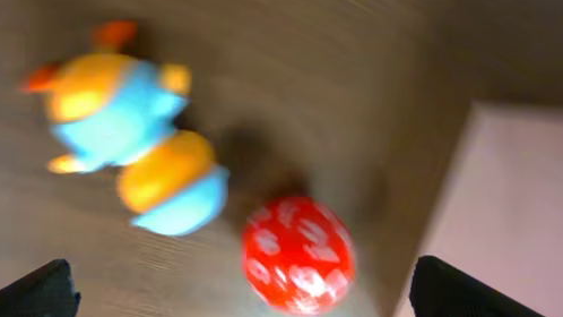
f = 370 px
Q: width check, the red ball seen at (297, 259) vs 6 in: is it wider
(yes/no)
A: no
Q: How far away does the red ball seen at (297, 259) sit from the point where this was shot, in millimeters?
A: 186
